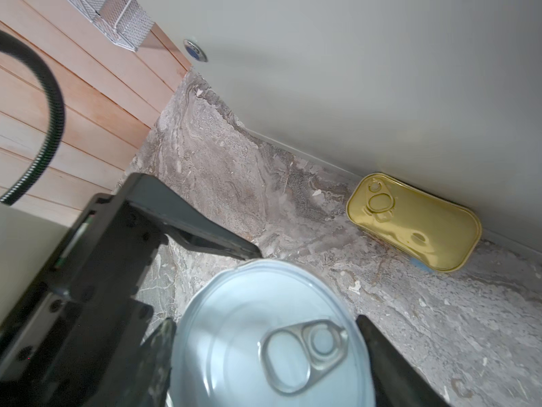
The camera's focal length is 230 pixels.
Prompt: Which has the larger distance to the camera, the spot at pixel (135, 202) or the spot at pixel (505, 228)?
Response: Farther: the spot at pixel (505, 228)

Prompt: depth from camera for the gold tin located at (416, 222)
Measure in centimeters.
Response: About 20.8 centimetres.

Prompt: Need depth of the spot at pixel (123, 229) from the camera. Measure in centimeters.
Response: 12.6 centimetres from the camera.

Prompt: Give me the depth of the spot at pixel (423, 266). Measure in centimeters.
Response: Roughly 23.6 centimetres.

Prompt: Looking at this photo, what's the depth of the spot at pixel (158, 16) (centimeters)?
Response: It's about 21.4 centimetres away.

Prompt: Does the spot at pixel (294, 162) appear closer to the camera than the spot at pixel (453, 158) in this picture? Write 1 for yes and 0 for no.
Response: 0

